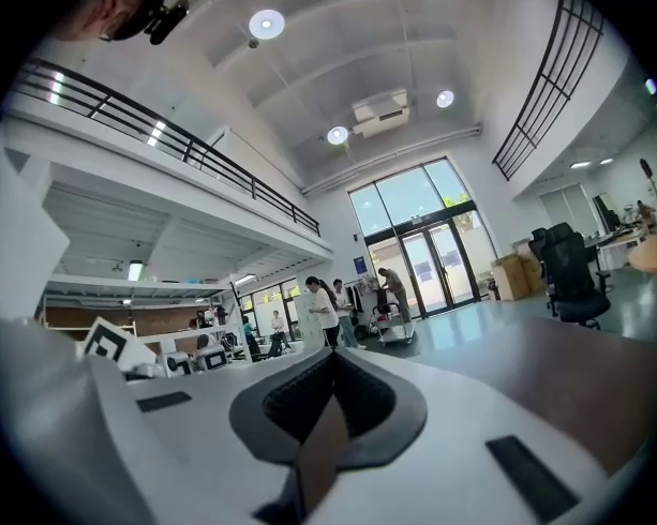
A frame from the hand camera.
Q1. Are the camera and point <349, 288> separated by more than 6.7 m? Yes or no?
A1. No

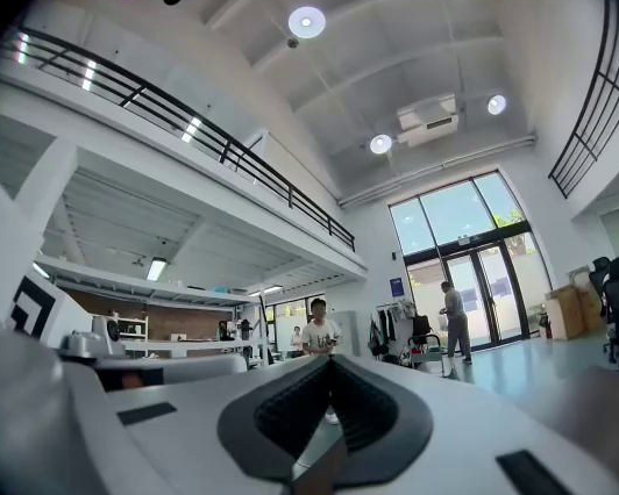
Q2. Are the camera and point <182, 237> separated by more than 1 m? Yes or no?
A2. Yes

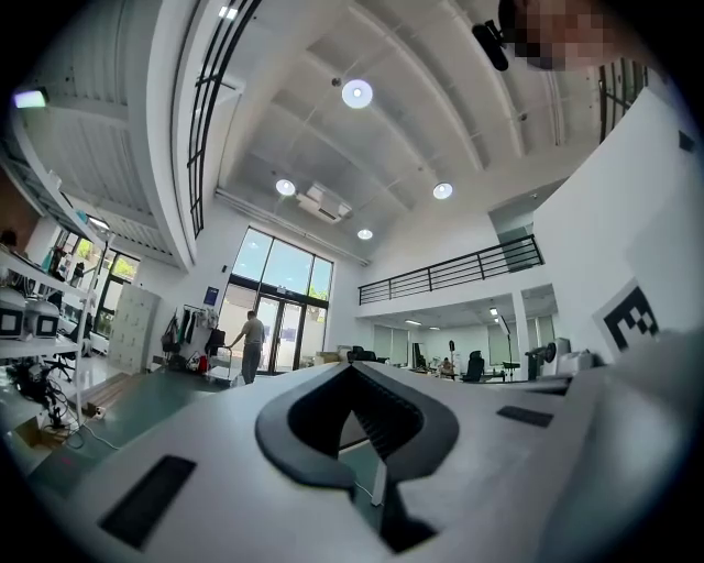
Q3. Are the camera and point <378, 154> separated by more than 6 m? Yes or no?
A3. No

